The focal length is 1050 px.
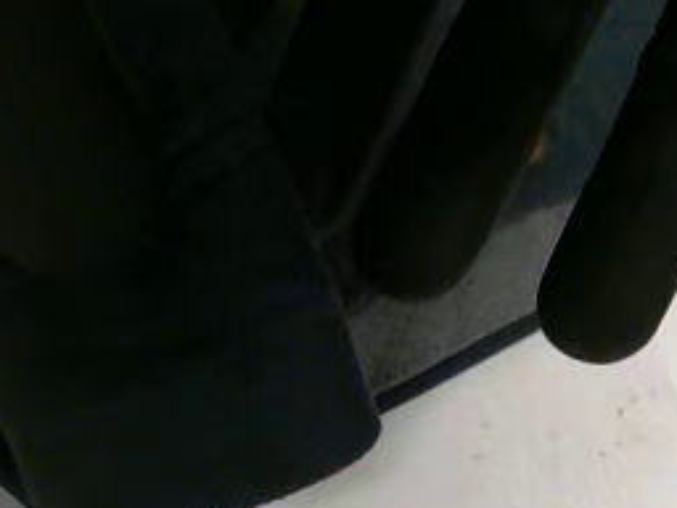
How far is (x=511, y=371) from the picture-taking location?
20.6 centimetres

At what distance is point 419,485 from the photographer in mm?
183

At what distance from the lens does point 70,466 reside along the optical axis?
0.126 m

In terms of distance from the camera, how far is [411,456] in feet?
0.604

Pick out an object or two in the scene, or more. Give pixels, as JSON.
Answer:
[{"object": "shorts", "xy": [181, 419]}]

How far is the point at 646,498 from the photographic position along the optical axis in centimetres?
21.6
